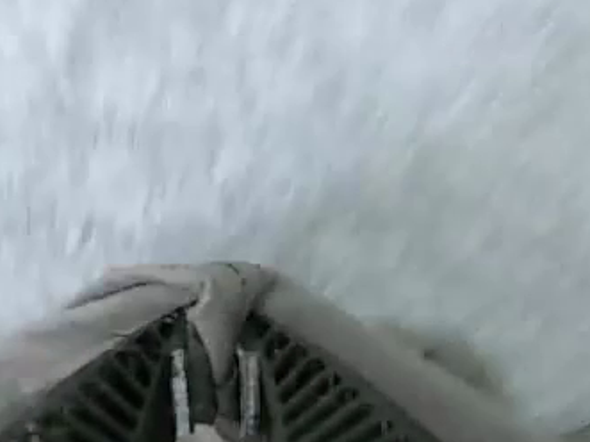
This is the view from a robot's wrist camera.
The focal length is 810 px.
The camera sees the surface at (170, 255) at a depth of thirty centimetres.
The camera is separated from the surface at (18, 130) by twenty-eight centimetres.
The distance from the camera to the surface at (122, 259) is twenty-nine centimetres.
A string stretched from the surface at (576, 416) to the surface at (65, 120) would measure twenty-three centimetres.
